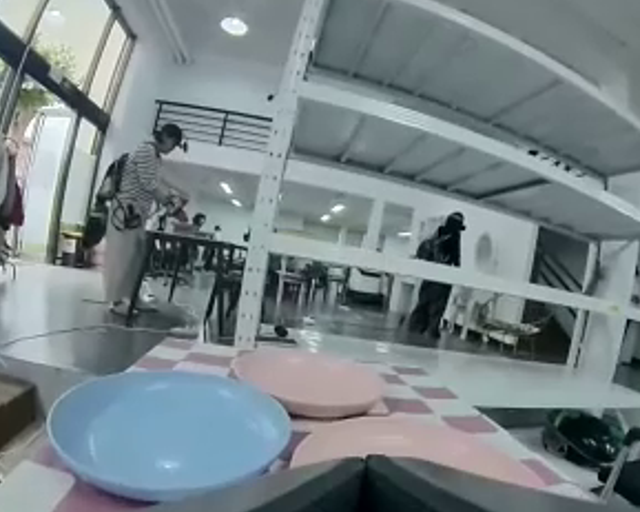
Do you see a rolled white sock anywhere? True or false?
False.
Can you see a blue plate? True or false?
True.
